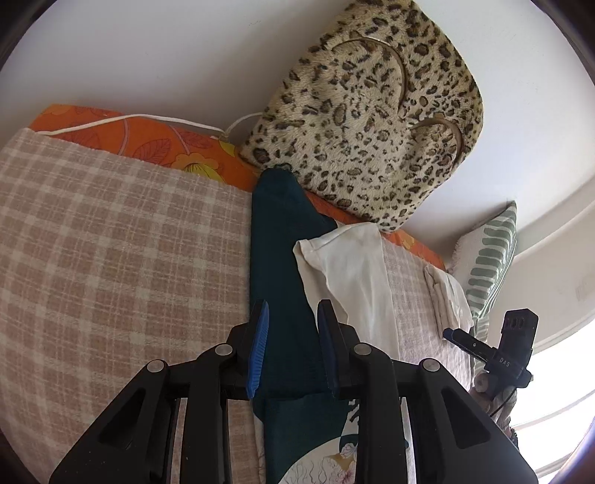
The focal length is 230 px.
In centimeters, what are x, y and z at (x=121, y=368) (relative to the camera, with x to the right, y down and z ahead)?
(-13.3, 9.4, 11.9)

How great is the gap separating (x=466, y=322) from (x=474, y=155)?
471mm

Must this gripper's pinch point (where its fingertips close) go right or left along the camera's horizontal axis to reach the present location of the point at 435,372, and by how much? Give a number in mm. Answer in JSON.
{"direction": "right", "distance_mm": 49}

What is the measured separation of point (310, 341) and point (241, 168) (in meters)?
0.237

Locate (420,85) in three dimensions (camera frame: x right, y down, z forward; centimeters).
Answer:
(18.8, -23.8, 23.7)

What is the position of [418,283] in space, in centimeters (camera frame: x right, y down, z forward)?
(29.9, 8.8, 48.0)

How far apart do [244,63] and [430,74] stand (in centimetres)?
26.8

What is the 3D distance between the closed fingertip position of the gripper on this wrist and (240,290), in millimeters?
99

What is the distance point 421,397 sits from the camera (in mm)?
54

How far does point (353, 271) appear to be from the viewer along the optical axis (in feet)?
1.041

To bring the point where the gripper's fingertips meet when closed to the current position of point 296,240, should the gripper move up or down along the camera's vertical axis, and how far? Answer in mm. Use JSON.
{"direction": "up", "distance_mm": 42}

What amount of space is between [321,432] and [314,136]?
1.199 feet

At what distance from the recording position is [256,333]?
0.089 meters

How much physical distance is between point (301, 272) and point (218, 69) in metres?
0.299

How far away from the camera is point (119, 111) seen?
0.754ft

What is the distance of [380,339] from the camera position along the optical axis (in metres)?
0.297

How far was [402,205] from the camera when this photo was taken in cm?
40.3

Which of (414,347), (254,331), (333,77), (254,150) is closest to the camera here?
(254,331)

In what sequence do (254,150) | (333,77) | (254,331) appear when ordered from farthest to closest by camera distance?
(254,150) → (333,77) → (254,331)

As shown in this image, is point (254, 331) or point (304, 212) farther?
point (304, 212)

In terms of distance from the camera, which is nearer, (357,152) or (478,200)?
(357,152)

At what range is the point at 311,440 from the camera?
0.169 m

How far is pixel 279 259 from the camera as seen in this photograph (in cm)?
25.3

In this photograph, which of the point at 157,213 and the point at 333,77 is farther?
the point at 333,77

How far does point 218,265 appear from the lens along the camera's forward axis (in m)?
0.213

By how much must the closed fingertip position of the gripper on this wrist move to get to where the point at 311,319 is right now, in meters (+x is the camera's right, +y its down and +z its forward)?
(0.021, 0.047, 0.115)

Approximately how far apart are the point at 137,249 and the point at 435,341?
1.918 ft
